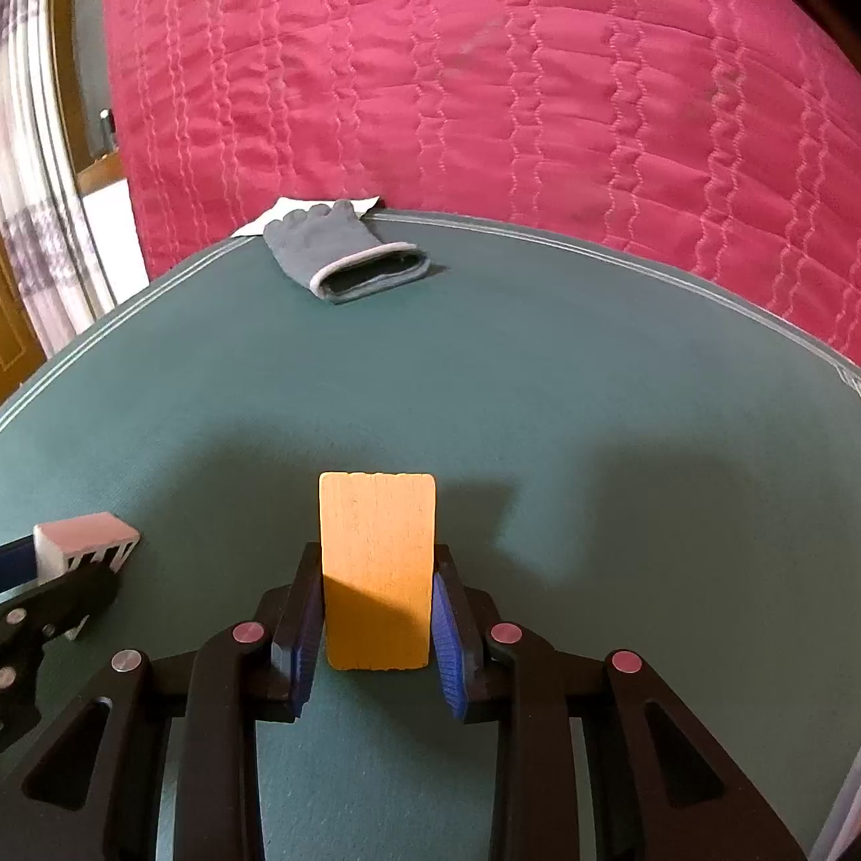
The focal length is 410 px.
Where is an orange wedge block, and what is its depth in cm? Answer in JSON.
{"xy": [376, 569], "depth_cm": 10.1}
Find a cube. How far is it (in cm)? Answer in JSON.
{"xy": [85, 540], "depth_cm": 12.9}
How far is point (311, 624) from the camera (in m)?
0.089
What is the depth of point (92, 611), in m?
0.127
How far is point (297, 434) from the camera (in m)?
0.183
